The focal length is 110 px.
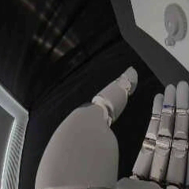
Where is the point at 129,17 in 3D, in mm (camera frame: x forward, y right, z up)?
(468, 151, 308)

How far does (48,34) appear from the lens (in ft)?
4.56

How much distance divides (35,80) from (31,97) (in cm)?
30.0

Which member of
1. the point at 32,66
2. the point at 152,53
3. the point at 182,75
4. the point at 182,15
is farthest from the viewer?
the point at 32,66

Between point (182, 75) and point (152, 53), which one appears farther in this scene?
point (152, 53)

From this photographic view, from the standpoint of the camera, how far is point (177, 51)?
204 mm

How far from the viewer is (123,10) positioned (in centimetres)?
51.6

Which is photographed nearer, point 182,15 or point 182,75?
point 182,15

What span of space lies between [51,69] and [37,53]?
1.077ft

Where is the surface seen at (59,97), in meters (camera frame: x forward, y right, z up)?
(1.612, -0.530, -0.026)

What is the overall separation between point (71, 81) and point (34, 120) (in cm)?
79.5

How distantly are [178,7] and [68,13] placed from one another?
141.8 centimetres

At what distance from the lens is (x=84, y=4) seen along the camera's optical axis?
119.9 cm

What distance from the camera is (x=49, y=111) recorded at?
155.3cm

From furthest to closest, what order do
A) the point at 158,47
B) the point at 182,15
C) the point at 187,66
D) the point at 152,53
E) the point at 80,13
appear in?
the point at 80,13, the point at 152,53, the point at 158,47, the point at 187,66, the point at 182,15

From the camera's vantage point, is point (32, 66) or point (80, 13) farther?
point (32, 66)

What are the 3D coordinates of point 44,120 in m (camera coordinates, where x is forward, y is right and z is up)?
(1.508, -0.731, -0.270)

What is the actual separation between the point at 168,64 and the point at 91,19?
1363 millimetres

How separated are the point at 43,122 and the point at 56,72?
26.36 inches

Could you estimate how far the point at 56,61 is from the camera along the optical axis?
5.541 feet

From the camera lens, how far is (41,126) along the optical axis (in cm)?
148.3

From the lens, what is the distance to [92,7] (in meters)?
1.28

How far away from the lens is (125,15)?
0.53m
